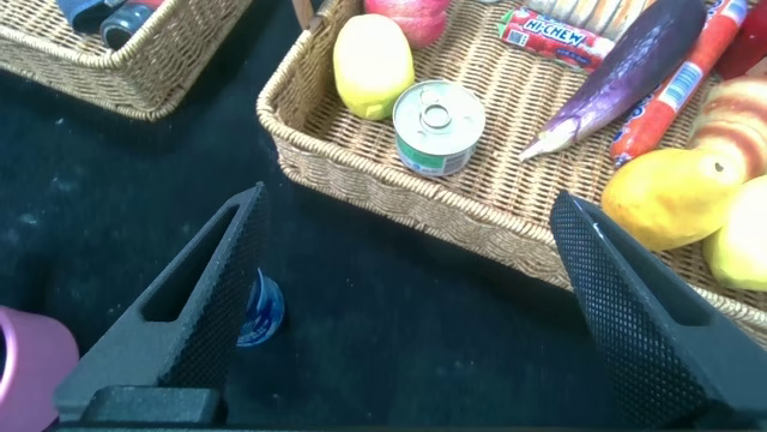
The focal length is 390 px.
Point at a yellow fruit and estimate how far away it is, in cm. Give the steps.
Location: (669, 192)
Edge pixels: (659, 151), (690, 243)
Size in the image = √((690 − 659)² + (243 − 151)²) = 97 px
Real size ≈ 6.3 cm
Distance from the camera = focal length × real size / size in the image = 390 × 6.3 / 97 = 25.3 cm
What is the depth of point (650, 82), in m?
0.289
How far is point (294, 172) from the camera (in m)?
0.306
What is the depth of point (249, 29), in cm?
37.3
